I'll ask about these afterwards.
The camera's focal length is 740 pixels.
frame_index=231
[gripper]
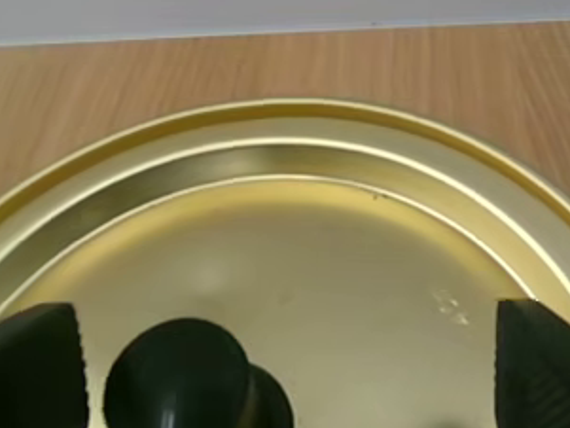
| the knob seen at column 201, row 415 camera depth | 0.12 m |
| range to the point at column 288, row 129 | 0.18 m |
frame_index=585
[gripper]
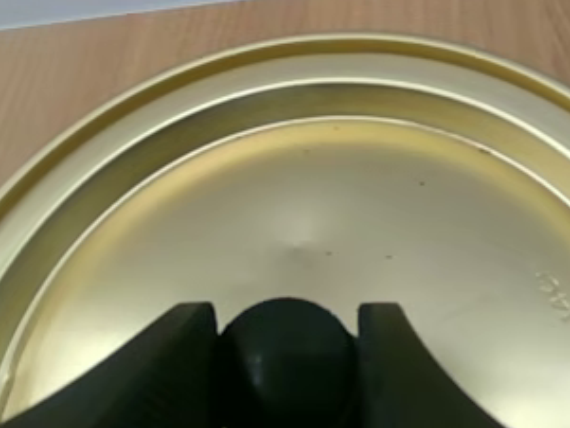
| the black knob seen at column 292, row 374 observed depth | 0.11 m |
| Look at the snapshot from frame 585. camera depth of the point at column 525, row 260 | 0.15 m |
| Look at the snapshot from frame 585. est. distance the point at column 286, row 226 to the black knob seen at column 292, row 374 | 0.06 m |
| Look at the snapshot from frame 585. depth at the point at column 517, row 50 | 0.28 m |
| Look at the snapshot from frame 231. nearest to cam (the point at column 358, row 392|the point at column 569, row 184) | The point at column 358, row 392 |
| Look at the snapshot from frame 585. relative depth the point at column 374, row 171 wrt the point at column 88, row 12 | -0.19 m |
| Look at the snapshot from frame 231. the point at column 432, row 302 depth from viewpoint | 0.15 m |
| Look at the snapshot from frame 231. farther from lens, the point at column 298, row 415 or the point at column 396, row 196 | The point at column 396, row 196 |
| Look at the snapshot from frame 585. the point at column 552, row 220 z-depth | 0.15 m |
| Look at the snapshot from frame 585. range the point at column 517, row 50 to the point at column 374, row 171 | 0.14 m |
